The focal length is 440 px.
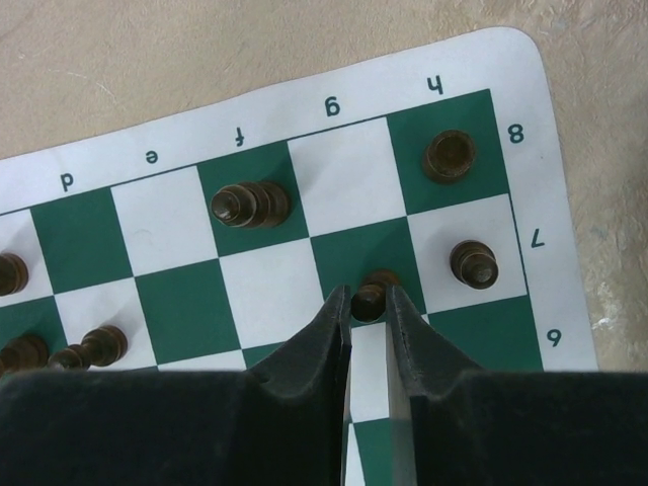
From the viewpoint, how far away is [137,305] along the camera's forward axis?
7.26 inches

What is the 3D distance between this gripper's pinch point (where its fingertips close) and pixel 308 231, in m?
0.04

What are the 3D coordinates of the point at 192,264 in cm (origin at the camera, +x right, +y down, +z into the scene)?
(-5.0, 0.9, 17.8)

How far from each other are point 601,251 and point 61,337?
21.5 cm

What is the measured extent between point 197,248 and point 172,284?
1.8 centimetres

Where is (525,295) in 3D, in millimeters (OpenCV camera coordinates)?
(73, 19, 151)

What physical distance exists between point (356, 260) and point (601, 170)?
92mm

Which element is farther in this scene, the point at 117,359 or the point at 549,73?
the point at 117,359

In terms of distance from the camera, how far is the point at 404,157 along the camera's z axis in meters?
0.16

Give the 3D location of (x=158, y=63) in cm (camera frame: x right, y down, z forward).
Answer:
(-6.2, -6.8, 17.5)

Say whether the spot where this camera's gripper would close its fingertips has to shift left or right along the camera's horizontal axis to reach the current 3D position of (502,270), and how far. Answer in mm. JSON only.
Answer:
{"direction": "right", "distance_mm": 49}

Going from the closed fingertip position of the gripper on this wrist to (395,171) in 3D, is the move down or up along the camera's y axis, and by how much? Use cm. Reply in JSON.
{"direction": "up", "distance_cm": 4.3}

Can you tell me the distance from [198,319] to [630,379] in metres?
0.17

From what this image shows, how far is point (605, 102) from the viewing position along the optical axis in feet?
0.46

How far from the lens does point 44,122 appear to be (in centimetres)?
18.7

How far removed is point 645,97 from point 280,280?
14.4 centimetres

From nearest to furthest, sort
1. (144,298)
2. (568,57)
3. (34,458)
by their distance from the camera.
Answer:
(34,458)
(568,57)
(144,298)

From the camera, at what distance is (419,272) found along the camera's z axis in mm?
158

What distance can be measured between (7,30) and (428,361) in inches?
8.15

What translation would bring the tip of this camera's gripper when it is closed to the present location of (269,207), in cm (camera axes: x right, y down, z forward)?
(-3.3, -2.9, 0.0)

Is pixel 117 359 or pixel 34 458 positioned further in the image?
pixel 117 359

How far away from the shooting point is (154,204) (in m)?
0.18

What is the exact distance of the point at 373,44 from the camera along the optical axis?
0.513ft

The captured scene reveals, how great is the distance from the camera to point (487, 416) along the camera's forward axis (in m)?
0.03

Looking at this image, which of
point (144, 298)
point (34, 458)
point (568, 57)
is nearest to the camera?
point (34, 458)

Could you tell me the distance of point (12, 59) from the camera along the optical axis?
18.8 centimetres

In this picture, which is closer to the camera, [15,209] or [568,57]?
[568,57]
